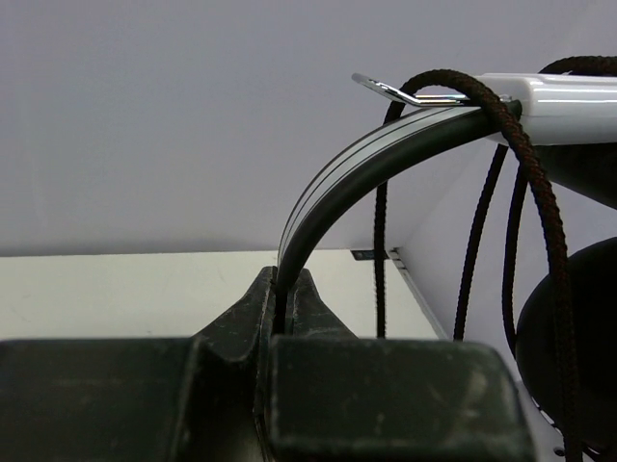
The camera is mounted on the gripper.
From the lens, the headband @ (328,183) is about 10.8 cm away.
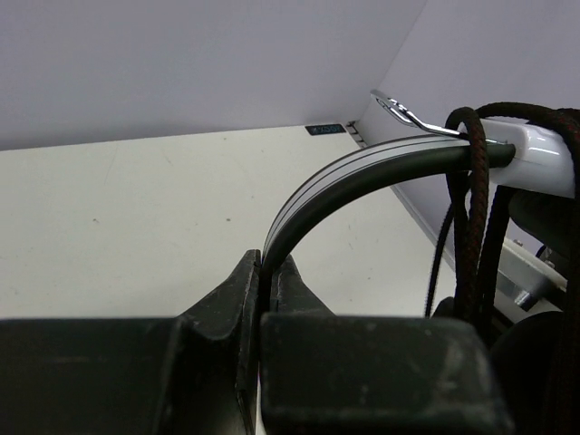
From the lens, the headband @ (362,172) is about 10.3 cm away.
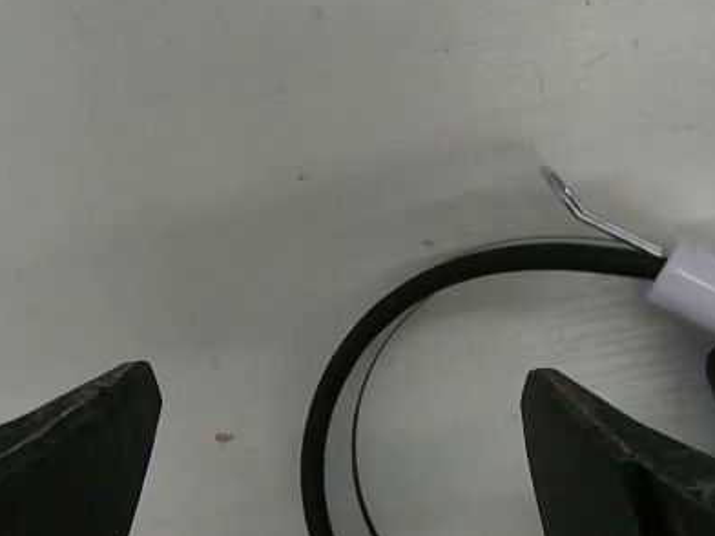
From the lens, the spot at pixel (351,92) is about 23.5 cm away.
